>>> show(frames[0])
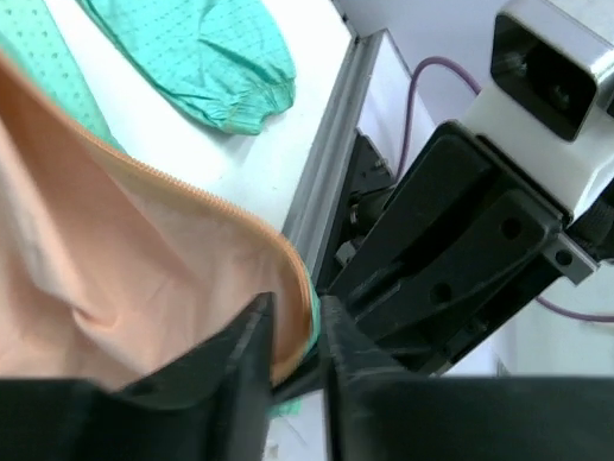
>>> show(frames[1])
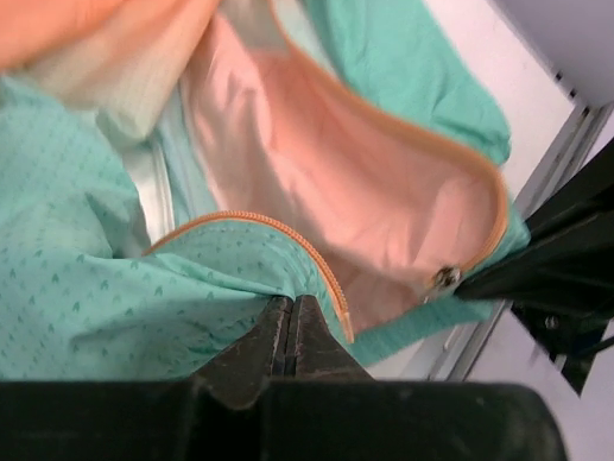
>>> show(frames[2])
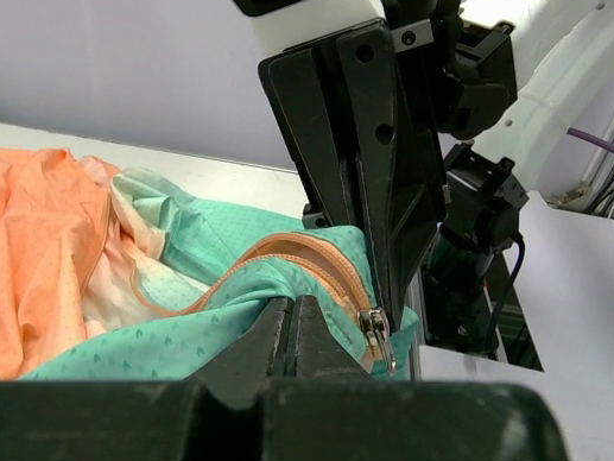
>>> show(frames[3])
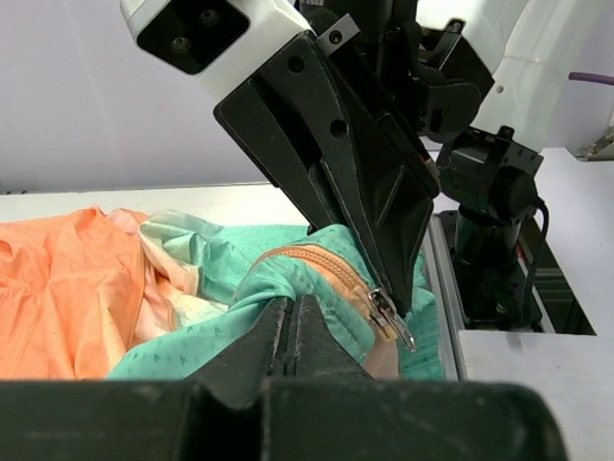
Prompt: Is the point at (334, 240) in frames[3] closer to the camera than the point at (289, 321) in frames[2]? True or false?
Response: false

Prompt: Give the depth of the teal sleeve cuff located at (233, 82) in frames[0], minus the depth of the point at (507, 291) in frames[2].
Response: -143 mm

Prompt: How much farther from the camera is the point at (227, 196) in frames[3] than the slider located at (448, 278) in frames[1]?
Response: 479 mm

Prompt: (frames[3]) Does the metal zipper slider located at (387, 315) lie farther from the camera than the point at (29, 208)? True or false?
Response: false

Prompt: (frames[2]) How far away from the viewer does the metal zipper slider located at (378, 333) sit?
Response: 169 mm

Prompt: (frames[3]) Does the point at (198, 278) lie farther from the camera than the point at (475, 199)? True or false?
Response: true

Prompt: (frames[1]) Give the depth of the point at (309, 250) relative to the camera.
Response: 167 mm

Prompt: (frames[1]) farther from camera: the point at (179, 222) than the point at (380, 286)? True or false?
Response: true

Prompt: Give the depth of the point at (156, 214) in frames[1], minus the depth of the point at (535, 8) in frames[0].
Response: 162 mm

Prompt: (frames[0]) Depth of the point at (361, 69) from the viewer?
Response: 549 mm

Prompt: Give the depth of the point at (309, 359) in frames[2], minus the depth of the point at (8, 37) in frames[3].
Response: -621 mm

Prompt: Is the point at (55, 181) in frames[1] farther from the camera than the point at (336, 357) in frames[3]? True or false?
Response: true

